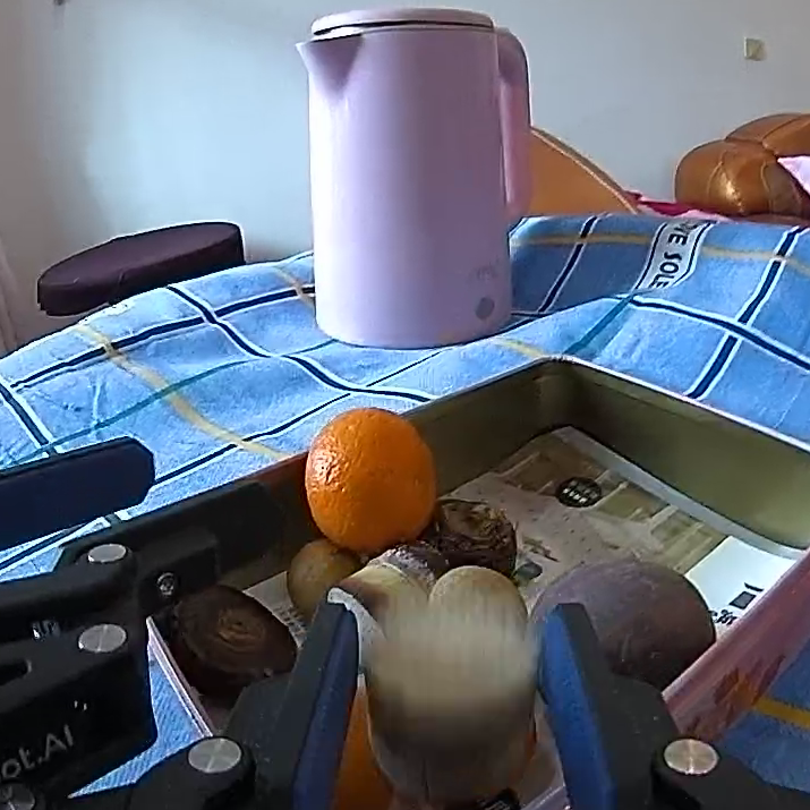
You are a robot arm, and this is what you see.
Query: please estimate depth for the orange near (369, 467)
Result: 0.210 m.
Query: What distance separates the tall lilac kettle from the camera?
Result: 0.374 m.
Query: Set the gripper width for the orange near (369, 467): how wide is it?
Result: 0.042 m.
